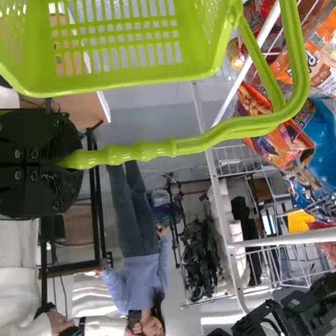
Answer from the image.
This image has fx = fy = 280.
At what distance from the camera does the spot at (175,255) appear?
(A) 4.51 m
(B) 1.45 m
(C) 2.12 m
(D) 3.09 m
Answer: D
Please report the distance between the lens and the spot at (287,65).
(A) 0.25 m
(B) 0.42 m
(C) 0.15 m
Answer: B
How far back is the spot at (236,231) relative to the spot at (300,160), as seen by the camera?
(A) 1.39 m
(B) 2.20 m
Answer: B
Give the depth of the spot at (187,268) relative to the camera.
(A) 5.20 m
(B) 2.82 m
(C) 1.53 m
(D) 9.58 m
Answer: B
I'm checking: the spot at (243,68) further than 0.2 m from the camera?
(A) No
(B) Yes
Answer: B
